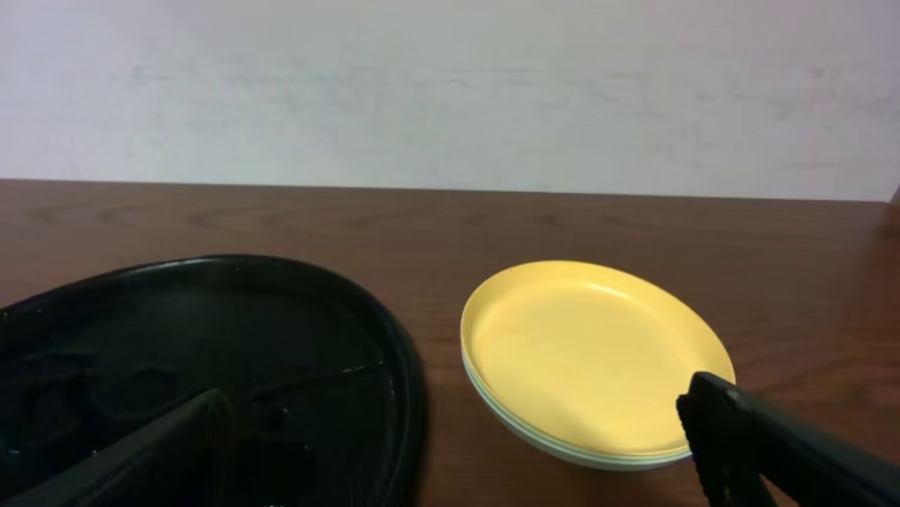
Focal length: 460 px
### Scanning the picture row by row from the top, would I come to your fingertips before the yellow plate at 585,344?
No.

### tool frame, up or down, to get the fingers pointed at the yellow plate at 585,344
Move the gripper down.

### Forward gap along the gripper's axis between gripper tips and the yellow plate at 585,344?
Still 21.6 cm.

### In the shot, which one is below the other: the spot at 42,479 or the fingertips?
In the shot, the spot at 42,479 is below the fingertips.

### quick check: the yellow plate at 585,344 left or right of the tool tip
Confirmed: right.

